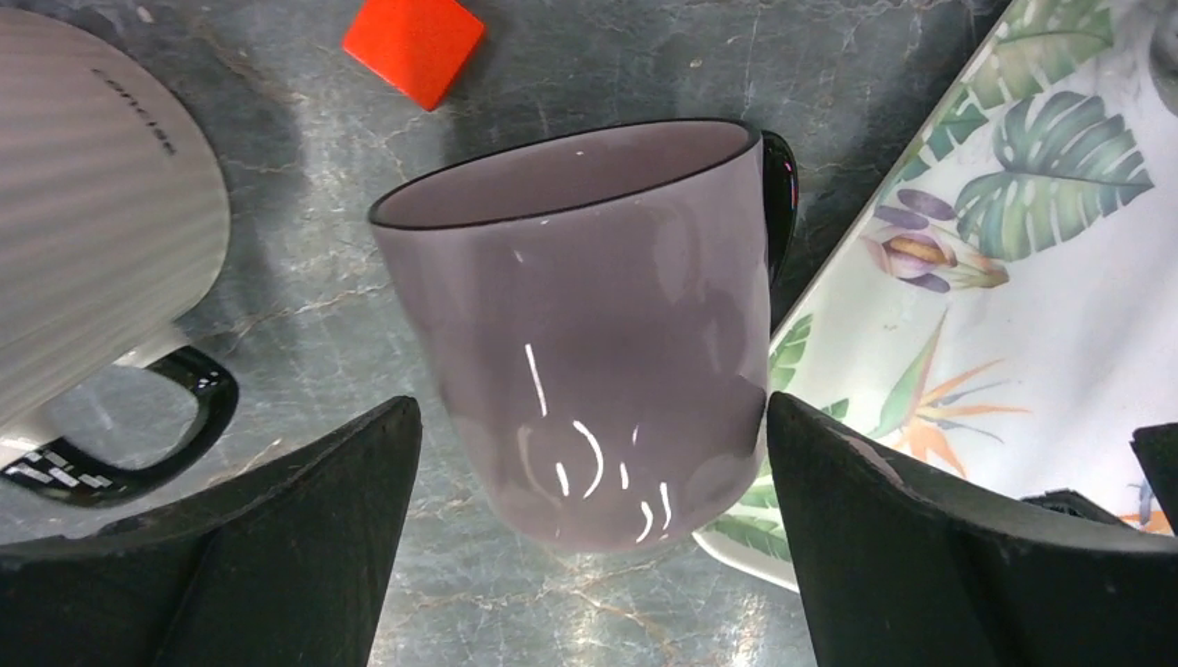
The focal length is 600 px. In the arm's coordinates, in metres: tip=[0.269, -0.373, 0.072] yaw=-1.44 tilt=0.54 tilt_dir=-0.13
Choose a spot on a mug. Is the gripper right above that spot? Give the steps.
Mug: pixel (582, 249)
Where the gripper would land: (590, 410)
Error right in the picture ≈ -0.005 m
Error up in the picture ≈ 0.047 m
Picture right, in the arm's axes = (cos(yaw), sin(yaw)) = (cos(-1.44), sin(-1.44)) = (0.130, -0.991)
Picture up, in the arm's axes = (-sin(yaw), cos(yaw)) = (0.991, 0.130)
Move = error right · picture right + error up · picture up = -0.005 · (0.130, -0.991) + 0.047 · (0.991, 0.130) = (0.046, 0.011) m
Target = tip + move = (0.269, -0.373) + (0.046, 0.011) = (0.315, -0.362) m
Length of the move = √(0.046² + 0.011²) = 0.047 m
Lined up (within 0.02 m)? 0.047 ≥ 0.02, so no
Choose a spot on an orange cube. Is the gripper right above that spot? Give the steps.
Orange cube: pixel (410, 38)
Where the gripper would land: (590, 410)
Error right in the picture ≈ -0.038 m
Error up in the picture ≈ 0.087 m
Picture right, in the arm's axes = (cos(yaw), sin(yaw)) = (cos(-1.44), sin(-1.44)) = (0.130, -0.991)
Picture up, in the arm's axes = (-sin(yaw), cos(yaw)) = (0.991, 0.130)
Move = error right · picture right + error up · picture up = -0.038 · (0.130, -0.991) + 0.087 · (0.991, 0.130) = (0.081, 0.049) m
Target = tip + move = (0.269, -0.373) + (0.081, 0.049) = (0.350, -0.324) m
Length of the move = √(0.081² + 0.049²) = 0.095 m
Lined up (within 0.02 m)? 0.095 ≥ 0.02, so no
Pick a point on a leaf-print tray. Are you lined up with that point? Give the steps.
Leaf-print tray: pixel (975, 336)
Where the gripper would land: (590, 410)
Error right in the picture ≈ 0.153 m
Error up in the picture ≈ -0.009 m, after correcting for the viewing angle (in raw pixels, the point is above the landing spot)
Picture right, in the arm's axes = (cos(yaw), sin(yaw)) = (cos(-1.44), sin(-1.44)) = (0.130, -0.991)
Picture up, in the arm's axes = (-sin(yaw), cos(yaw)) = (0.991, 0.130)
Move = error right · picture right + error up · picture up = 0.153 · (0.130, -0.991) + (-0.009) · (0.991, 0.130) = (0.011, -0.153) m
Target = tip + move = (0.269, -0.373) + (0.011, -0.153) = (0.280, -0.526) m
Length of the move = √(0.011² + (-0.153)²) = 0.153 m
Lined up (within 0.02 m)? 0.153 ≥ 0.02, so no
